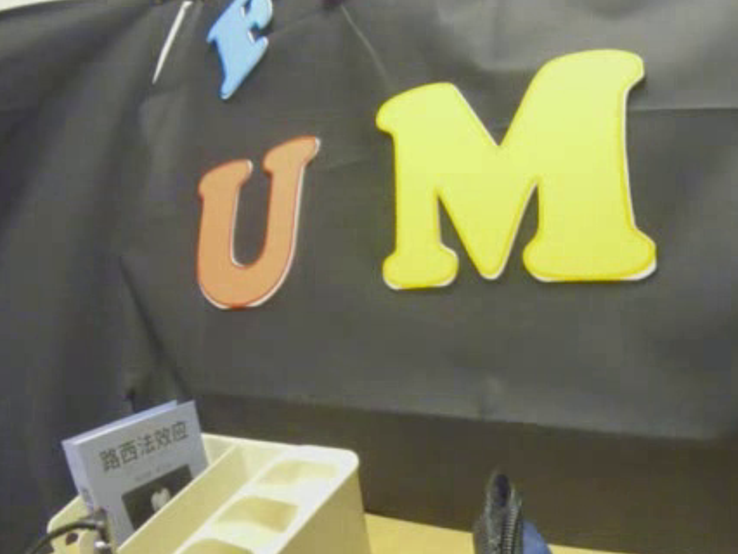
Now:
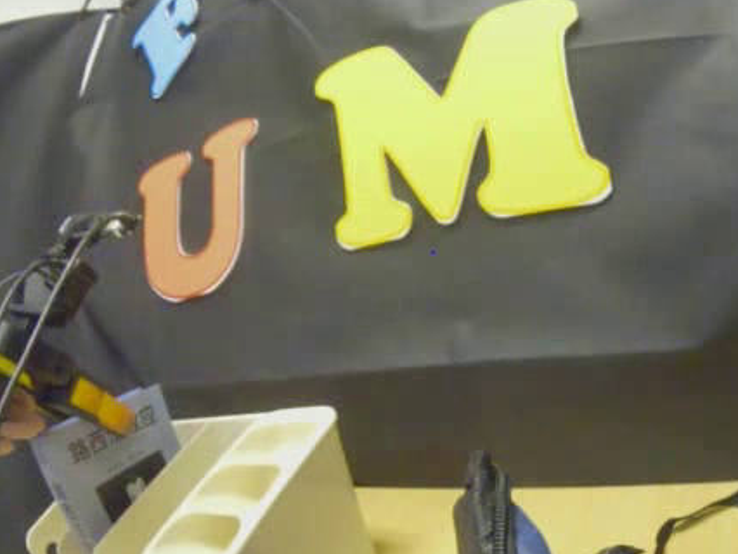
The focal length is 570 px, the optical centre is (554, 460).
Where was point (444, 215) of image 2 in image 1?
[489, 270]
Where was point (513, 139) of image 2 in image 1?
[564, 201]
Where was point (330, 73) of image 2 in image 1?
[392, 104]
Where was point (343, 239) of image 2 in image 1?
[389, 277]
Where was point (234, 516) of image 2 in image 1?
[250, 550]
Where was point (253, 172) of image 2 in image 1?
[309, 193]
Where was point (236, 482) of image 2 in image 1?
[256, 512]
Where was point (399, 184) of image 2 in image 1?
[448, 231]
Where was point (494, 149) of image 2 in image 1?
[545, 209]
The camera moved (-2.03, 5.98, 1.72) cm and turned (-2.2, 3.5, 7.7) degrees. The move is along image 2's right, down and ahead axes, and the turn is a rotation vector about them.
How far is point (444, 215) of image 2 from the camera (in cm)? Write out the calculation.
Same point in image 1: (489, 270)
Lens distortion: too large to triangulate
Estimated depth ≈ 59.1 cm
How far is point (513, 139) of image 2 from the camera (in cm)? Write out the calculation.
Same point in image 1: (564, 201)
Lens distortion: too large to triangulate
Estimated depth ≈ 52.7 cm
